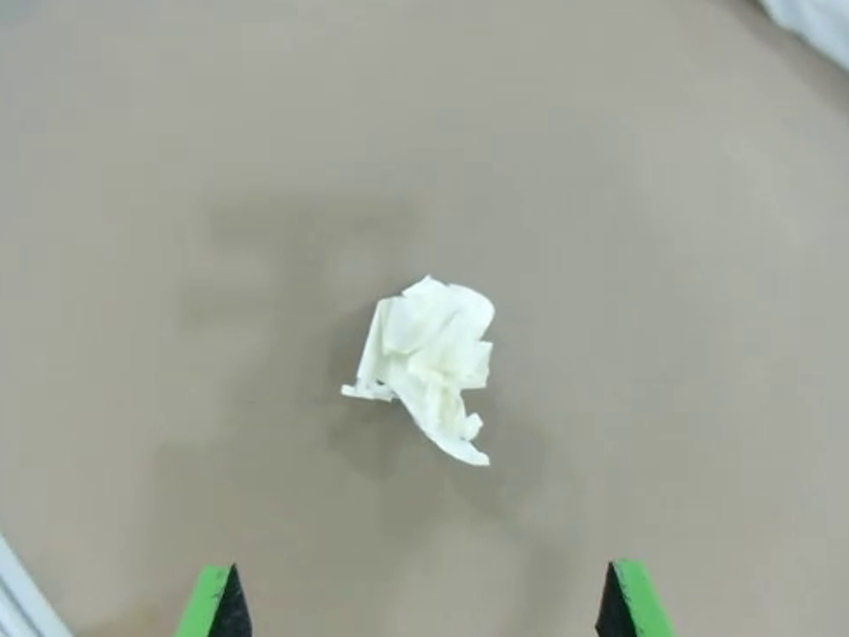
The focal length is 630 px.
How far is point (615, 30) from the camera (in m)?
0.246
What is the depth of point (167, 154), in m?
0.225
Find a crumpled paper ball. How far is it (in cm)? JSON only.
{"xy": [428, 369], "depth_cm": 23.3}
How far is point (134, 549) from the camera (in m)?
0.245
